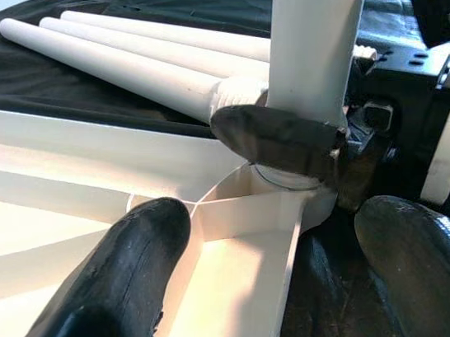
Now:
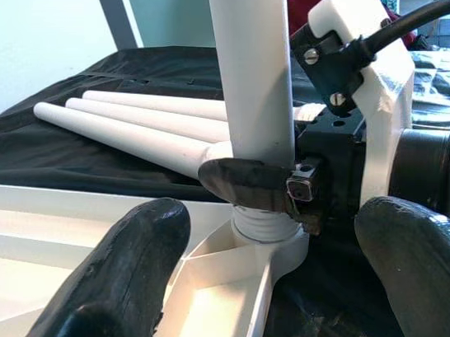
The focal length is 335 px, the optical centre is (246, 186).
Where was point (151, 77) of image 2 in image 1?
[142, 5]
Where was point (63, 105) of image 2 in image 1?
[37, 24]
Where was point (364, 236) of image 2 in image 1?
on the gripper
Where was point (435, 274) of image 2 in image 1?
on the gripper
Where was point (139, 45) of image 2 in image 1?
out of view
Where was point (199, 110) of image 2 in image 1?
[204, 41]
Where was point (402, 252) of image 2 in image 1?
on the gripper
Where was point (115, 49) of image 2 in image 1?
out of view
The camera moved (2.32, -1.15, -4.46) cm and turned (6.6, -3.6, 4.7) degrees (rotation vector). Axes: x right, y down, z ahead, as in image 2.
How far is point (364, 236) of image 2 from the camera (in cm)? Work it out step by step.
In image 1: it moves with the camera, so can't triangulate
Depth by eye: about 10.0 cm
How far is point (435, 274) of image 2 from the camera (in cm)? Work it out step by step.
In image 1: it moves with the camera, so can't triangulate
Depth by eye: about 6.7 cm
